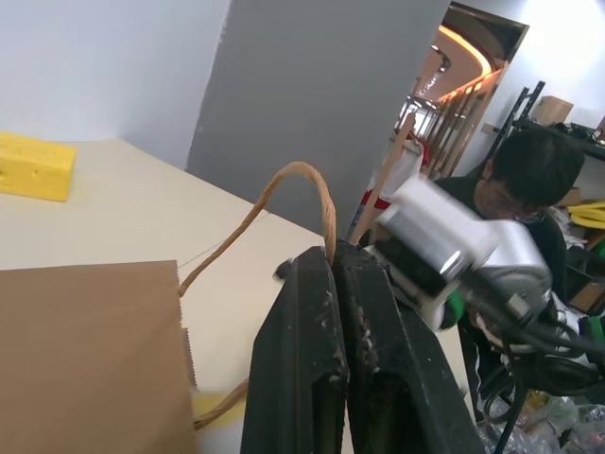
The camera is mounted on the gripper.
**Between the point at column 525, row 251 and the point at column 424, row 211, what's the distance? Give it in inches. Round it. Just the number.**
5

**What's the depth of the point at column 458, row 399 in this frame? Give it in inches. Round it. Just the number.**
2

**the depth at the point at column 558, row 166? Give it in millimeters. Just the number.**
821

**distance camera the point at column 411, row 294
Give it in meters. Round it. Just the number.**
0.15

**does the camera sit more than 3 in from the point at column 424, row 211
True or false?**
True

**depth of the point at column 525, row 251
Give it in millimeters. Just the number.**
221

